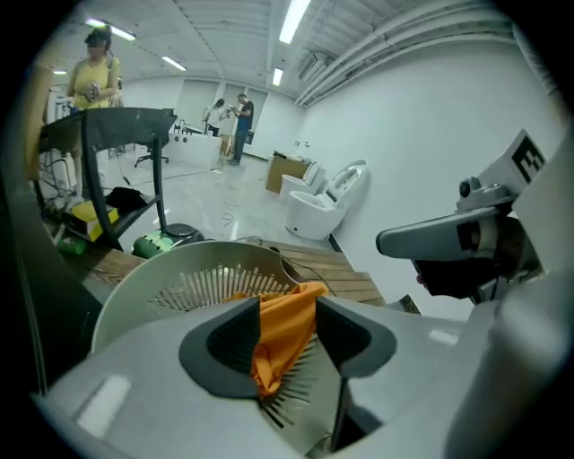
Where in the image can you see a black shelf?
[117, 126]

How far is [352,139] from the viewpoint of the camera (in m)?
1.489

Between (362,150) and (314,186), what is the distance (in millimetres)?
826

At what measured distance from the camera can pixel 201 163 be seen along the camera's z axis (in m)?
2.155

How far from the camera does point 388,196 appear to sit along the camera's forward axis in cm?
97.7

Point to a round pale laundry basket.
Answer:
(161, 278)

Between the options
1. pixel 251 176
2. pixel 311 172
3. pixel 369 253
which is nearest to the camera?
pixel 369 253

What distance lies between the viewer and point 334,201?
1.321m

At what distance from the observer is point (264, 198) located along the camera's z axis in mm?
1910

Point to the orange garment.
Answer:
[282, 336]

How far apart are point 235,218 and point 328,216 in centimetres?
92.6

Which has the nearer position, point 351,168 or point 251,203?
point 351,168

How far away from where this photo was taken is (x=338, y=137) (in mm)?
1799

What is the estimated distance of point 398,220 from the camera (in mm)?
872

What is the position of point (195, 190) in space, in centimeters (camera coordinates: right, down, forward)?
(-113.0, -49.4, 142.8)

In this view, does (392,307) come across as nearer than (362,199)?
Yes

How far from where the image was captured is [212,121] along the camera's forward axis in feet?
7.722

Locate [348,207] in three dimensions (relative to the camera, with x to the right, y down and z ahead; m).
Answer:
(0.628, -0.245, 1.336)

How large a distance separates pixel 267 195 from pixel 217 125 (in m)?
2.362

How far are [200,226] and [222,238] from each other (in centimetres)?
23.4
